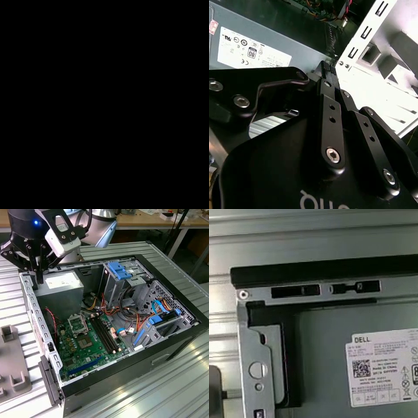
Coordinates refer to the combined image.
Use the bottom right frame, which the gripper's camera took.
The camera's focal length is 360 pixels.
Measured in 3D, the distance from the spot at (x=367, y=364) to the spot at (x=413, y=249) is 0.207 metres.
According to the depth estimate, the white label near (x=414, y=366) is 0.210 metres from the camera.
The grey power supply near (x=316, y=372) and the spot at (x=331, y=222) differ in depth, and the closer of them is the grey power supply near (x=316, y=372).
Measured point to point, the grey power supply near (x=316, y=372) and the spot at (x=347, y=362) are 0.019 metres apart.
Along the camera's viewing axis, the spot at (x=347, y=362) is 0.207 metres out.
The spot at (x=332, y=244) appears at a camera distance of 0.374 metres.
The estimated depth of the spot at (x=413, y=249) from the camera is 0.378 metres.
